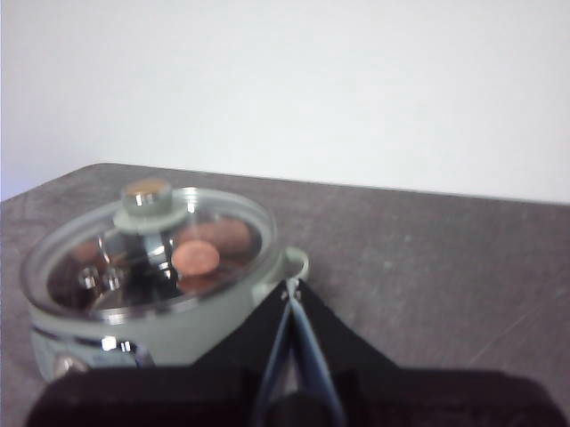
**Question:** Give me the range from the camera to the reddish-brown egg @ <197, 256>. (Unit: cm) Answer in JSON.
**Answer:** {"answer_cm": 49.9}

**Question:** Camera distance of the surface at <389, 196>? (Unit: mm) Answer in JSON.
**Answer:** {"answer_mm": 785}

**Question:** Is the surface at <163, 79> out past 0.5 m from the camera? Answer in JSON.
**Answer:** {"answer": true}

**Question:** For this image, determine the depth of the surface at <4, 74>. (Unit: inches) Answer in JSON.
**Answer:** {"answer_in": 41.9}

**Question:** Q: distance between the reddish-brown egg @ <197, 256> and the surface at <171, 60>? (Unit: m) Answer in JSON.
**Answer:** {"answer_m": 0.564}

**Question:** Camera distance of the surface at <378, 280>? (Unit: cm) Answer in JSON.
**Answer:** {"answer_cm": 54.5}

